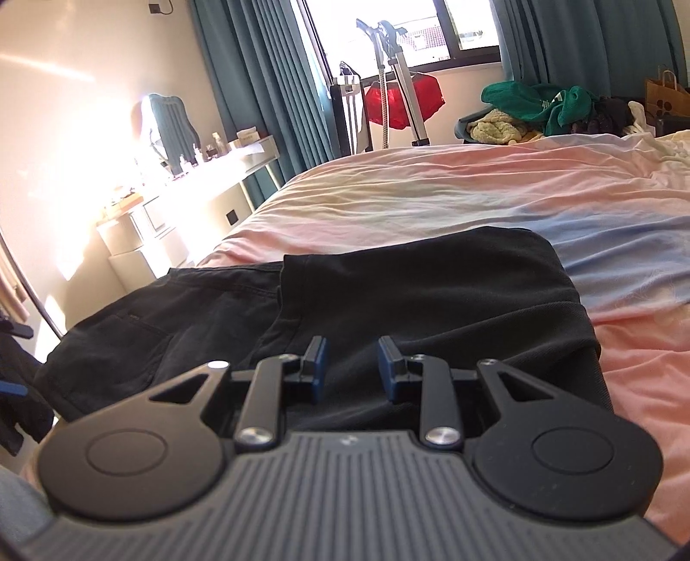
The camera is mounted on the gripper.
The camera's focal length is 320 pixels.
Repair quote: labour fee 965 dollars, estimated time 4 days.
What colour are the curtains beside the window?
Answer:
Dusty blue
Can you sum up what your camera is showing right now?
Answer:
My open gripper is in front of a dark garment laid on a bed with a multicoloured sheet, in a room with a dressing table, a window and curtains.
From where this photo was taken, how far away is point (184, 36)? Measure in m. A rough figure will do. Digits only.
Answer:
1.7
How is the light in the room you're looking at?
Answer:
Bright sunlight comes in and overexposes parts of the left wall and the dressing table.
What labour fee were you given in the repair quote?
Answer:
The labour fee is 965 dollars.
